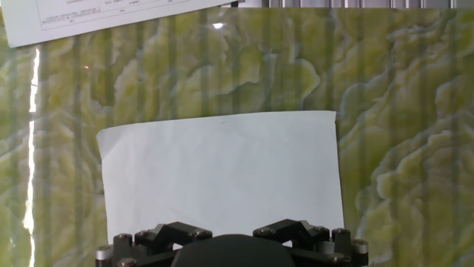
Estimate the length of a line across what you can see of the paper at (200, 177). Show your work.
Physical span ≈ 29.5 cm
Edges: (103, 185), (337, 167)
Span in pixels = sqrt((337 - 103)^2 + (185 - 167)^2) = 235 px
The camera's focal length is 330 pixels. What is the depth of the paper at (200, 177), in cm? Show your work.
Distance = focal length * physical span / span in pixels = 330 * 29.5 / 235 = 41.4 cm
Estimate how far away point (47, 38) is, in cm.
41.9
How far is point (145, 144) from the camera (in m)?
0.421
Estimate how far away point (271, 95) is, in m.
0.427
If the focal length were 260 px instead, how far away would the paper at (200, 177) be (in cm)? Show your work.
Distance = focal length * physical span / span in pixels = 260 * 29.5 / 235 = 32.6 cm
